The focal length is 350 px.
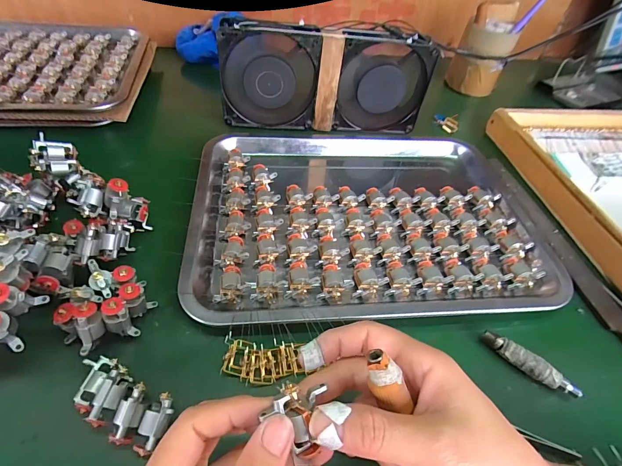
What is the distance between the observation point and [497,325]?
0.305 m

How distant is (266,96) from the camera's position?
44.1 cm

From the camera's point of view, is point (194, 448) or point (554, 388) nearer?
point (194, 448)

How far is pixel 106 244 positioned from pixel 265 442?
0.216m

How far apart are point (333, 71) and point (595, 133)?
398mm

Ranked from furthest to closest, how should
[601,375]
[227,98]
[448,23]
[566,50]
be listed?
[566,50] > [448,23] > [227,98] > [601,375]

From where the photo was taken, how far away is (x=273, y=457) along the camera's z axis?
0.150 m

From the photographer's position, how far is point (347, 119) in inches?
19.32

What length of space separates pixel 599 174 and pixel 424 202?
0.808ft

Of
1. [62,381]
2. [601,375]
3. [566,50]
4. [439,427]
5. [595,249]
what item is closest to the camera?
[439,427]

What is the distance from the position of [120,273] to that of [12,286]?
6.3cm

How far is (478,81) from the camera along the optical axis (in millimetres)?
591

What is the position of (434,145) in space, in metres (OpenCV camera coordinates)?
(0.168, -0.119, 0.472)

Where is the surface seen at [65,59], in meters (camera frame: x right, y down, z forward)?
(-0.338, -0.240, 0.475)

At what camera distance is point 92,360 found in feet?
0.780

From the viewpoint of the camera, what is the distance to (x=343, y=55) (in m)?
0.411

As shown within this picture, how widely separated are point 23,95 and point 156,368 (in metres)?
0.377

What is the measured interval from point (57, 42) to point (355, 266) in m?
0.545

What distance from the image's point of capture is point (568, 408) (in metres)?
0.257

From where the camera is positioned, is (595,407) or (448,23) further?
(448,23)

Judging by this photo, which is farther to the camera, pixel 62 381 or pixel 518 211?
pixel 518 211

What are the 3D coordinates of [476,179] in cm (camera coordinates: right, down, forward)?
(20.9, -6.8, 43.7)

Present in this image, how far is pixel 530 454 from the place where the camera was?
152 mm
